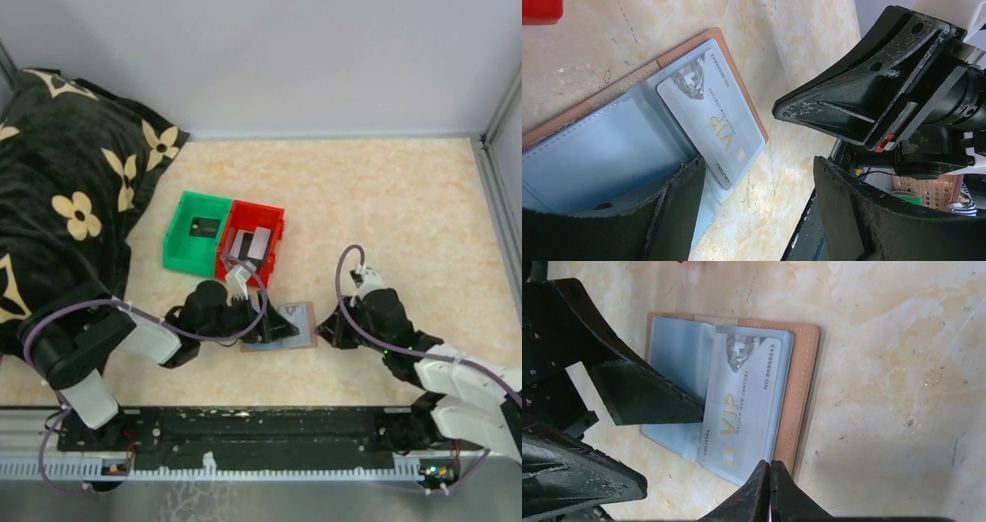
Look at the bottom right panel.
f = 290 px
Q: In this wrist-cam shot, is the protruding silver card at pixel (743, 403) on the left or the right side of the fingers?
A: left
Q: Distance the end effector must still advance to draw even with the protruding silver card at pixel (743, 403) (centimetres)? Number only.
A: 4.2
